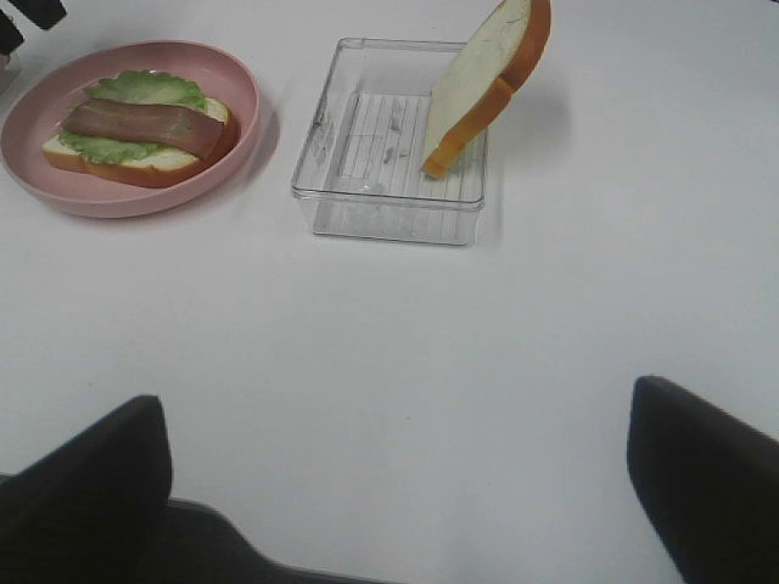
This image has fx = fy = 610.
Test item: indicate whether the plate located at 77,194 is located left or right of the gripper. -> left
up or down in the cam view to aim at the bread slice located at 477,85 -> up
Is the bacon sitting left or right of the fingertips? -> left
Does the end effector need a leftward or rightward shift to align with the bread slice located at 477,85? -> right
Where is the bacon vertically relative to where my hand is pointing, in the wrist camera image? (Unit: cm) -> 0.7cm up
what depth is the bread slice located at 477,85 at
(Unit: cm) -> 43.1cm
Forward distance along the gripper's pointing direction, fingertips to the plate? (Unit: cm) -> 36.7cm
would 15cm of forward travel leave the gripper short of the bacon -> yes
